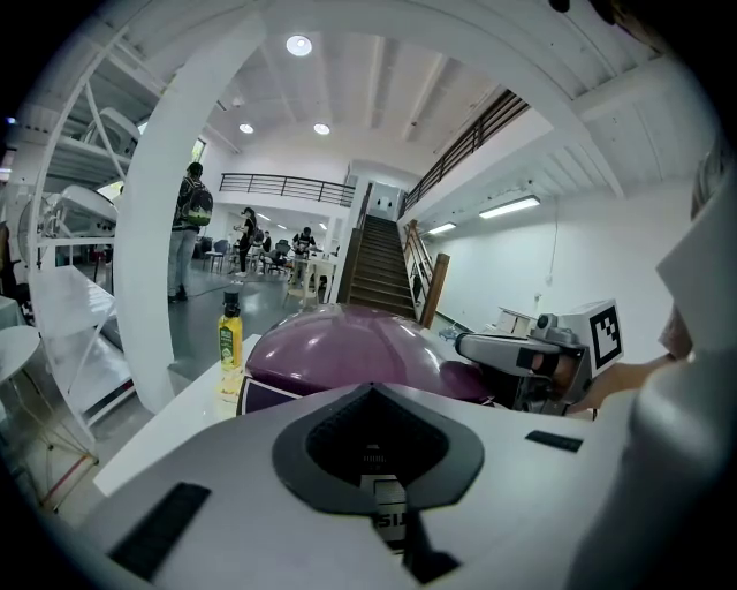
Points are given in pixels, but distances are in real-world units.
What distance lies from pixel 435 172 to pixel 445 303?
3367 millimetres

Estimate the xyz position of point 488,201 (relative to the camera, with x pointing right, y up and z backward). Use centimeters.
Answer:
(225.8, 180.5, -262.0)

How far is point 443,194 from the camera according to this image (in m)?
2.751

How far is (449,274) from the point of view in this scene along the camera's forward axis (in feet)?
14.515

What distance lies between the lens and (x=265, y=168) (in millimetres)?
5243

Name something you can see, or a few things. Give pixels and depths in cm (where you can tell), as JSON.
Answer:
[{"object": "stairs", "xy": [374, 271], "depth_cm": 366.4}, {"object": "people", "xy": [187, 225]}]

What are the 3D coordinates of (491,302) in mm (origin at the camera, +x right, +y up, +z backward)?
(2293, -92, -2845)

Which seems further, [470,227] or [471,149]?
[470,227]

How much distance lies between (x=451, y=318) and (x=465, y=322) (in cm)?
53.2

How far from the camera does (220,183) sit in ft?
16.283

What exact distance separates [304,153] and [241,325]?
301.00 inches

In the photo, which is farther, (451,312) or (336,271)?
(451,312)

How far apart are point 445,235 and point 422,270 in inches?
95.20

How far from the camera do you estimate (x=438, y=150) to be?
209.61 inches

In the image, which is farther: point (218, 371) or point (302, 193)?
point (302, 193)

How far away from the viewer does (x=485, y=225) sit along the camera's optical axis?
10.628ft

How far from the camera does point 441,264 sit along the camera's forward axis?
8.350ft

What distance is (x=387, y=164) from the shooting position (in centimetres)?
561.7
